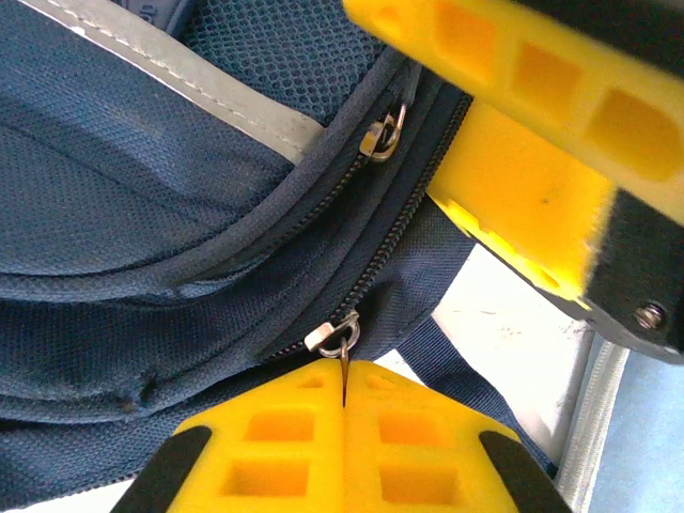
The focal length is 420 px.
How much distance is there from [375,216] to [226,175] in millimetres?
37

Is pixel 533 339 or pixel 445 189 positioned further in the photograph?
pixel 533 339

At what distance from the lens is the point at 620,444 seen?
7.84 inches

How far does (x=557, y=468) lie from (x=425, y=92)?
0.703 ft

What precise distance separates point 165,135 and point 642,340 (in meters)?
0.11

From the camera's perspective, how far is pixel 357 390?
76 mm

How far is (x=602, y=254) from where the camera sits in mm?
92

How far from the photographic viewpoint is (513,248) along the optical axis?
99 mm

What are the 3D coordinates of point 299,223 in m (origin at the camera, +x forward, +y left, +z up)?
(0.097, 0.009, 0.007)

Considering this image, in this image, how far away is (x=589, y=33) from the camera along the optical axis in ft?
0.12

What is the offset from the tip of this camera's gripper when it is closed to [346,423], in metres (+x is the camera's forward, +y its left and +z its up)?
(-0.030, 0.000, 0.003)

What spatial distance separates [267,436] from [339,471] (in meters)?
0.02

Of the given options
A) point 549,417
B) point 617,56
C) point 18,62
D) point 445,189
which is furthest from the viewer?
point 549,417

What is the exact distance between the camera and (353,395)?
0.242 ft

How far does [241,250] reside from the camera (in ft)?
0.30

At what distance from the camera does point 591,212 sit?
94 mm

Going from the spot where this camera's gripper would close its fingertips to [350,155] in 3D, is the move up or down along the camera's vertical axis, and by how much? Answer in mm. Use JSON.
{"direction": "up", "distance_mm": 51}

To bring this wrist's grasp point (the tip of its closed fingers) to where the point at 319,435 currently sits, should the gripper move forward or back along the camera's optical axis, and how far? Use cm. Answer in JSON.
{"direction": "back", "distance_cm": 3.2}

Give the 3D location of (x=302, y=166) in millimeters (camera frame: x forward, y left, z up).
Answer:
(87, 8, 18)

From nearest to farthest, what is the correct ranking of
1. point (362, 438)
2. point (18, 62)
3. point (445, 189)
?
point (362, 438) → point (18, 62) → point (445, 189)

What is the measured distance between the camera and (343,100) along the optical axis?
8.8 centimetres

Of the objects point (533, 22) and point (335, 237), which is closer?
point (533, 22)

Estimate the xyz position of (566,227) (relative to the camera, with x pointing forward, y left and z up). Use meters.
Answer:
(0.095, -0.052, 0.006)

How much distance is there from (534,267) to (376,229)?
3.8 cm

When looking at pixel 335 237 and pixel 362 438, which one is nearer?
pixel 362 438

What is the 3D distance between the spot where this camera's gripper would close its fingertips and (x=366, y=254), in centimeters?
3.1

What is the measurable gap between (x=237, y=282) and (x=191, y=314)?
0.54 inches
